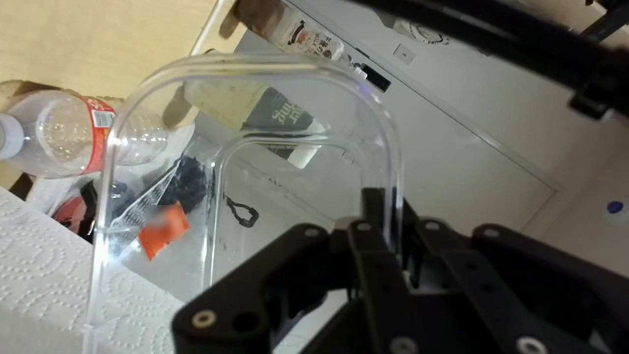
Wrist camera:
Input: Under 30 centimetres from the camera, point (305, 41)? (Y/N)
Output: N
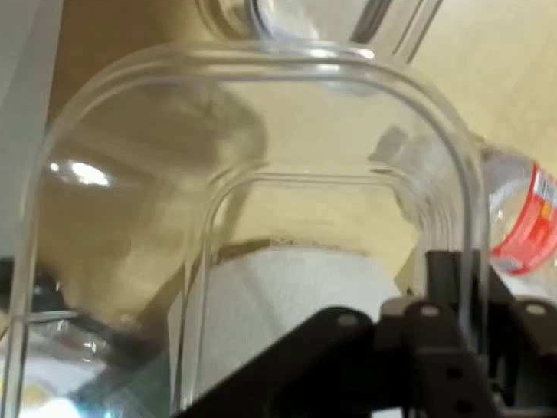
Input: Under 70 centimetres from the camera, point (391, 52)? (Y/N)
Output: Y
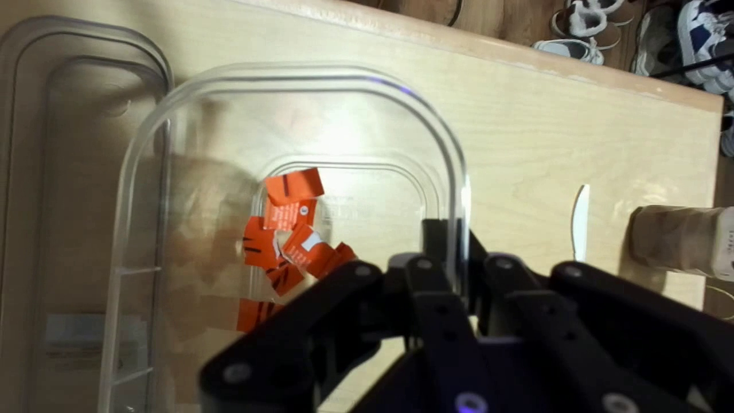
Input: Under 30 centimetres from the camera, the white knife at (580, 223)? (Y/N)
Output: N
